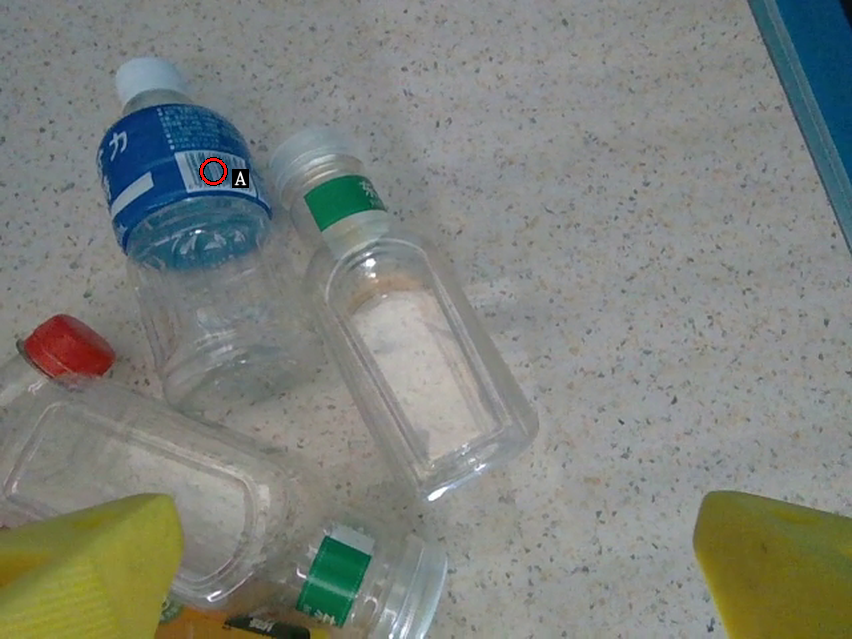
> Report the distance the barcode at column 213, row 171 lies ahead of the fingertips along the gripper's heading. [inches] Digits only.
5.7
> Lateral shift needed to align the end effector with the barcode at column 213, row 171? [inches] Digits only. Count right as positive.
-3.5
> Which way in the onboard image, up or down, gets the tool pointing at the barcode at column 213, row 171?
up
